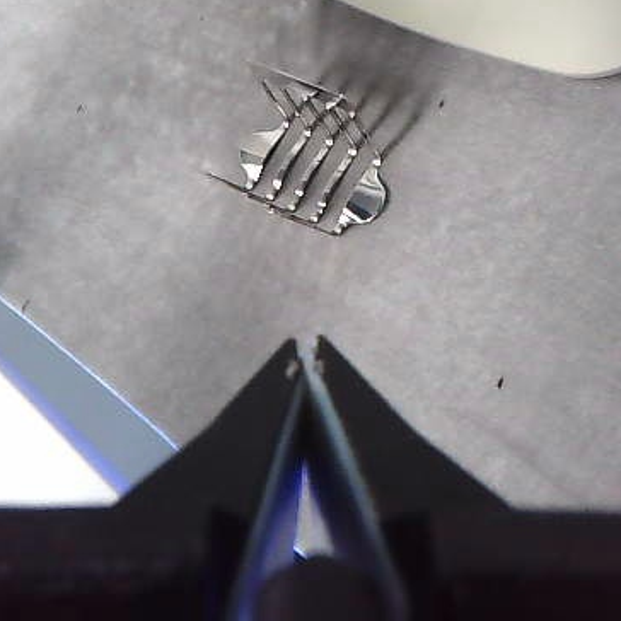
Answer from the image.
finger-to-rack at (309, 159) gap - 36.5 cm
